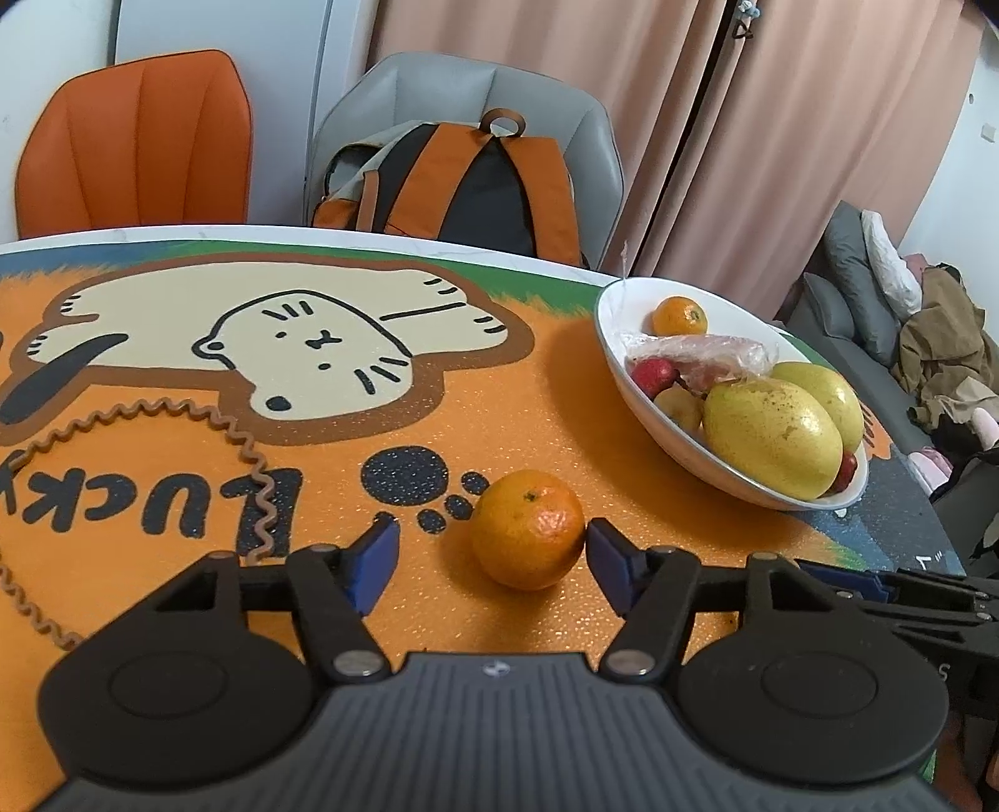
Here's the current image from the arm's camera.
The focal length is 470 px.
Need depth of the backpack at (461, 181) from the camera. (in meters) 0.547m
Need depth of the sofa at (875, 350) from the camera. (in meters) 1.421m
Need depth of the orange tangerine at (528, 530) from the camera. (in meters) 0.148m
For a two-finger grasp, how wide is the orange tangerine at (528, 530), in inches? 1.6in
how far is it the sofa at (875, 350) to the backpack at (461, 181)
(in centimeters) 182.8cm
